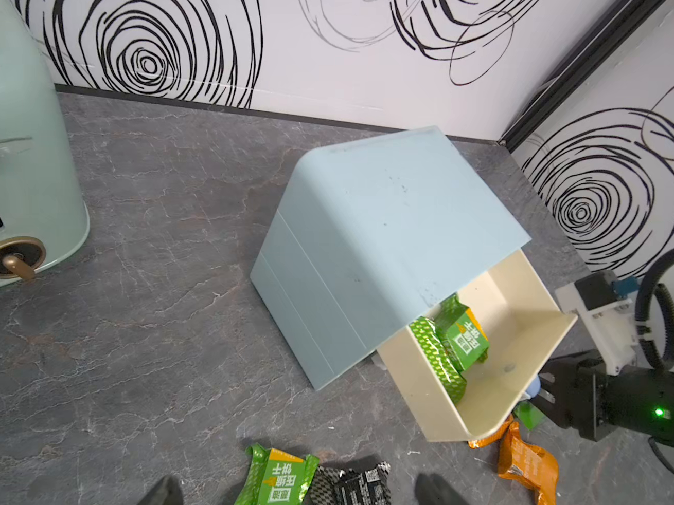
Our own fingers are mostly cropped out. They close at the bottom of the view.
In the gripper's frame of reference, is the black checkered cookie packet near (x=352, y=497) up or down from the jaws' axis, and how much (mm)? No need to be exact. Count up as positive.
-185

Sideways distance, fingertips to the green cookie packet near (x=280, y=473) (mm)? No need to be exact. Use signs: + is left.
+15

Along the direction of approach, how far does the green cookie packet near (x=280, y=473) lie ahead of the tips (mm)? No need to be exact.
122

what is distance of the drawer near (x=524, y=321) to the camera
Measure in mm. No need to be exact.
324

How far should you strafe to line up with the drawer near (x=524, y=321) (mm)? No need to be exact. Positive means left.
-211

Would the gripper still be short of the black checkered cookie packet near (x=352, y=497) after advancing 200 mm in the direction it points? True or false?
False.

Where does the black checkered cookie packet near (x=352, y=497) sit laterally compared with the fingertips (mm)? No need to be exact. Positive means left.
-44

